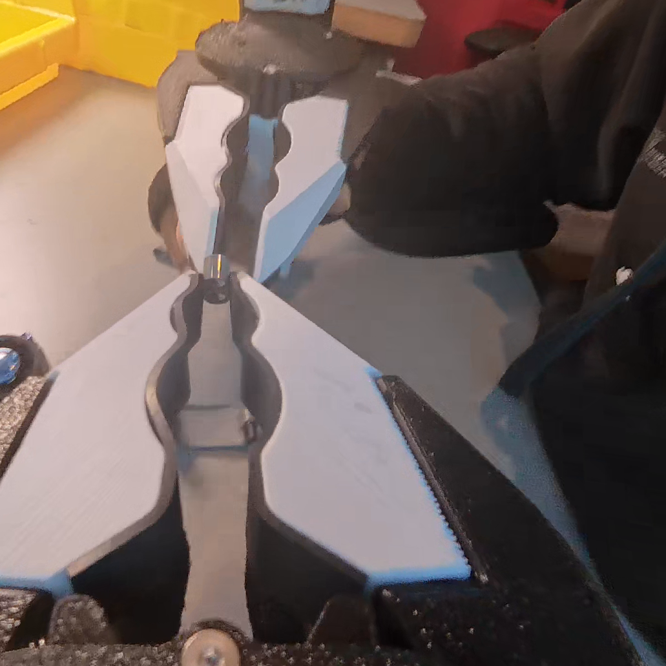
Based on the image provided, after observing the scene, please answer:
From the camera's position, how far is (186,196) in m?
0.171

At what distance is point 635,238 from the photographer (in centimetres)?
28.5

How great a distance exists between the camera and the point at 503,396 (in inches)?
11.99

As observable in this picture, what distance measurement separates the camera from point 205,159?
18.0cm

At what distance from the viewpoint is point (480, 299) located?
0.367 meters

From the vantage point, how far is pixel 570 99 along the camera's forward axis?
0.370m

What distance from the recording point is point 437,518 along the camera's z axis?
0.076 metres
